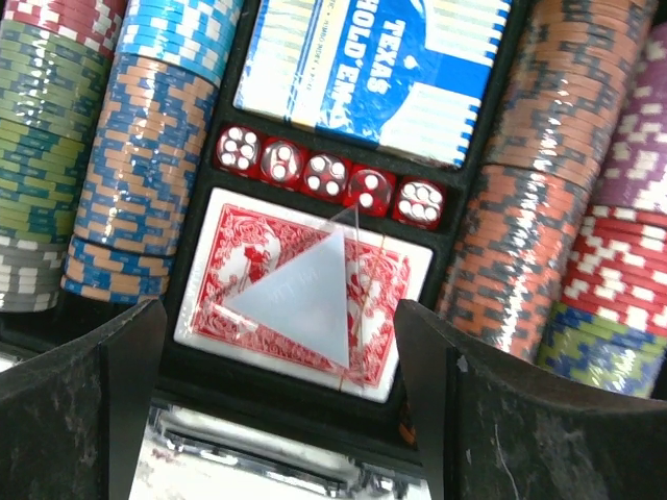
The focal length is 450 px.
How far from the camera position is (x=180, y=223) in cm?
17.2

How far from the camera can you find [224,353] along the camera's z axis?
0.18 meters

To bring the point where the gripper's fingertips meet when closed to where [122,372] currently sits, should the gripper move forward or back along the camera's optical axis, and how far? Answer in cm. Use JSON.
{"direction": "back", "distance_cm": 4.2}

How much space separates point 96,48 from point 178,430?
0.552ft

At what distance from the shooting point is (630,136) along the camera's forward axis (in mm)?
170

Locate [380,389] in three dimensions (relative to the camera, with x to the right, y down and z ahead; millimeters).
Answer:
(19, 56, 184)

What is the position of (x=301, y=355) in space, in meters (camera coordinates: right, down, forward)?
(-0.013, 0.042, 0.180)

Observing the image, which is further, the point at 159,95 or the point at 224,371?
the point at 224,371

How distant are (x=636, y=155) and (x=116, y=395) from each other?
0.602 feet

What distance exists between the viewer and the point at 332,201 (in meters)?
0.18

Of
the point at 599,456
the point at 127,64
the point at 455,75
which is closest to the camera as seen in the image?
the point at 599,456

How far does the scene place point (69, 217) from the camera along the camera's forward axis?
0.17 meters

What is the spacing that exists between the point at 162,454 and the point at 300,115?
17.0cm

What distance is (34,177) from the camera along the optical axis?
0.510 feet

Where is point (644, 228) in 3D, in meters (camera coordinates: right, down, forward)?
(0.106, -0.007, 0.163)

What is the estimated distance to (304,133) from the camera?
17.7 cm

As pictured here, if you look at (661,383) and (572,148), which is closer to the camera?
(572,148)

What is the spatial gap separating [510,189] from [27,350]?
0.639ft

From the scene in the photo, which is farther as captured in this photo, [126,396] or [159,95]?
[159,95]

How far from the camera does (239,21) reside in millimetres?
170

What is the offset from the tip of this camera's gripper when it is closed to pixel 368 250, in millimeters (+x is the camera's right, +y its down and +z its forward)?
(31, -20, 31)

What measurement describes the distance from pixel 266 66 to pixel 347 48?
0.103ft

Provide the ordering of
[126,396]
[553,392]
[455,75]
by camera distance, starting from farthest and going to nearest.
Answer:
[455,75], [126,396], [553,392]

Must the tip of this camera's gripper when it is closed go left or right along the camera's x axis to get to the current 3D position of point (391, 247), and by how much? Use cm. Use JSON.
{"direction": "right", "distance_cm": 4.0}

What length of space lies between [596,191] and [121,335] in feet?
0.56

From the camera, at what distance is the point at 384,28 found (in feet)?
0.56

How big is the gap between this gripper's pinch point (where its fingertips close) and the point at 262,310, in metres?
0.03
